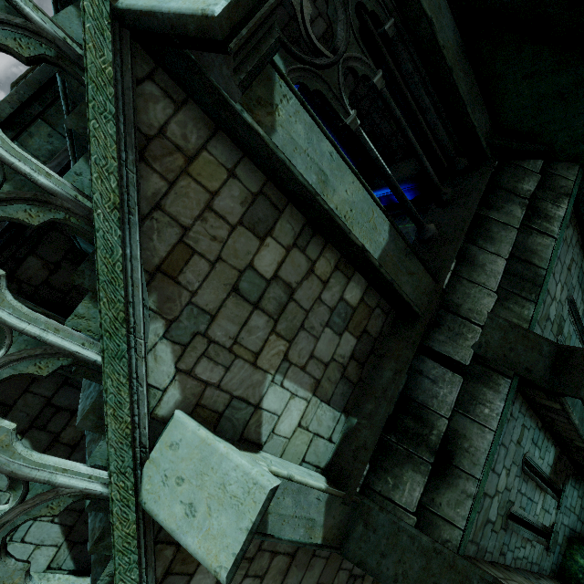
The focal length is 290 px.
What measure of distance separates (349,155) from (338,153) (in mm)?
4412

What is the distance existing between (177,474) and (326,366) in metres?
2.01

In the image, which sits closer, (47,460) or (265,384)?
(47,460)

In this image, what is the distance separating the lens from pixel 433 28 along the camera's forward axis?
12.9ft

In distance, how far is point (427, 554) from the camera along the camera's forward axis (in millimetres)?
3490

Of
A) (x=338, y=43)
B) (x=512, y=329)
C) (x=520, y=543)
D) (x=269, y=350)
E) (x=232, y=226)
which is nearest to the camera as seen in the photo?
(x=232, y=226)

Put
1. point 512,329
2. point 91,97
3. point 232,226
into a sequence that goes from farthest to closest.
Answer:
point 512,329
point 232,226
point 91,97

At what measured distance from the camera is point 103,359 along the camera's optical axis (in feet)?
7.34

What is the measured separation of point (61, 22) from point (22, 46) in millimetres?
403

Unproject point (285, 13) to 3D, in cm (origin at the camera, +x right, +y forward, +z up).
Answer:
(-14, 600, 572)

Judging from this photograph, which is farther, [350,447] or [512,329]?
[512,329]

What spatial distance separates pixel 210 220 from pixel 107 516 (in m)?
2.82

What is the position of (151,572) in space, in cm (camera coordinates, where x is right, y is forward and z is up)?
(-130, 270, -260)

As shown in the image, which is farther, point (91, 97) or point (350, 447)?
point (350, 447)

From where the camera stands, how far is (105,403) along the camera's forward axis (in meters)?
2.26

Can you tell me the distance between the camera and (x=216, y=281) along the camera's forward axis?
2906mm

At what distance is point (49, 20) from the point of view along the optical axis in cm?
204

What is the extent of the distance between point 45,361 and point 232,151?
94.1 inches

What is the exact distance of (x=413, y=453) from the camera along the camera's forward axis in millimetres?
3826

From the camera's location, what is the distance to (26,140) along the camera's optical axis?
3.73 meters

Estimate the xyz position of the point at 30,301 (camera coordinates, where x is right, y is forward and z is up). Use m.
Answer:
(-3.61, 4.04, -0.13)

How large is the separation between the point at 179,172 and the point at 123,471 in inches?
101

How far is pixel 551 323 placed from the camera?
18.4ft
